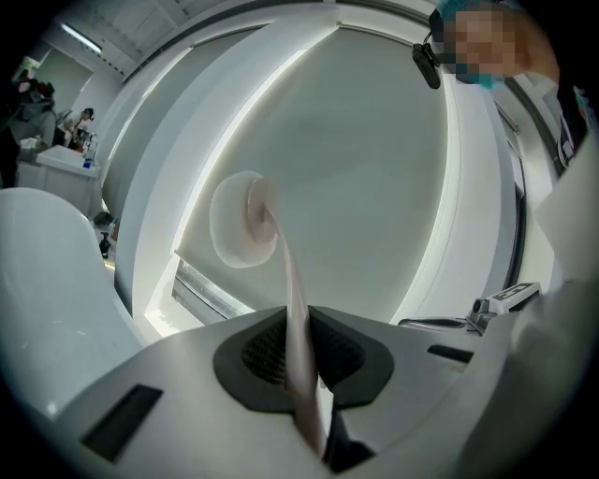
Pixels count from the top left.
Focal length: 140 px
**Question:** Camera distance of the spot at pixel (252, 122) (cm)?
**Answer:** 43.0 cm.

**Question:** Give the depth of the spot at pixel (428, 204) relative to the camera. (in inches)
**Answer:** 13.7 in.

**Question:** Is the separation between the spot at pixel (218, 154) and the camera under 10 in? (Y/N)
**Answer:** N.

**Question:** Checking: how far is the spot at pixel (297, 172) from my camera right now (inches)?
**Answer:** 16.0 in.

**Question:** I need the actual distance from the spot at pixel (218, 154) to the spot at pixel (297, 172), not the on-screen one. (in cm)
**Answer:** 32.4 cm.

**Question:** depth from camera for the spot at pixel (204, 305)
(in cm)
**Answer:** 62.6 cm.

